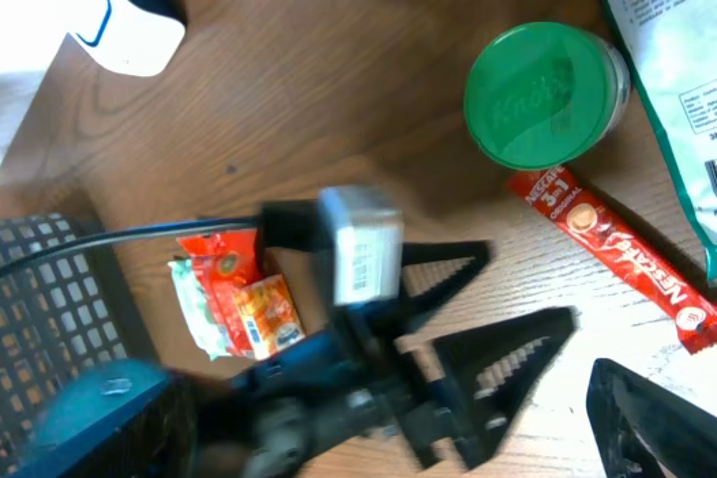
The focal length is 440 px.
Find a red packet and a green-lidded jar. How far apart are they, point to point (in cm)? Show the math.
Red packet: pixel (566, 203), depth ≈ 28.0 cm
Green-lidded jar: pixel (548, 89), depth ≈ 19.6 cm
Offset in the image plane ≈ 6.2 cm
Depth offset = 28.0 - 19.6 = 8.4 cm
Distance = sqrt(offset in the image plane^2 + depth offset^2) = sqrt(6.2^2 + 8.4^2) = 10.4 cm
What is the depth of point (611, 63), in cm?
19.1
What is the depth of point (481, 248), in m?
0.281
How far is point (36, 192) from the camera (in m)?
0.798
